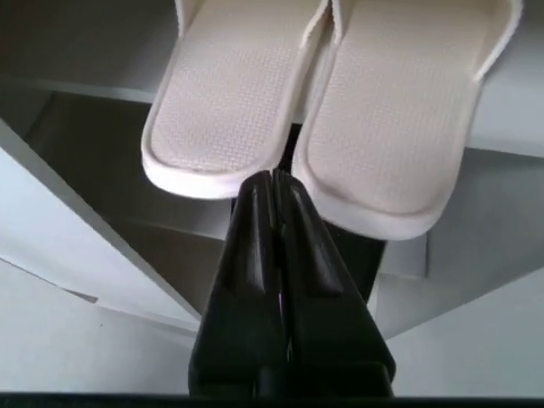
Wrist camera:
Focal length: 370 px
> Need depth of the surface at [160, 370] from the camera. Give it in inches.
about 28.7 in
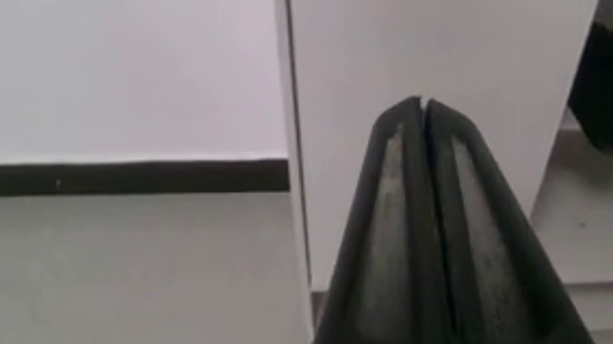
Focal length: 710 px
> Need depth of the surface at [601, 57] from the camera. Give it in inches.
about 33.9 in
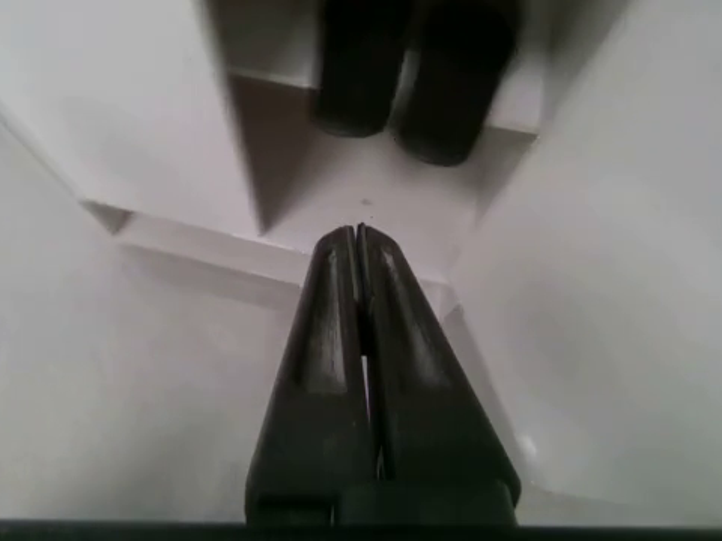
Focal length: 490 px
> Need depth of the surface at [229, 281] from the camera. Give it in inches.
about 32.1 in
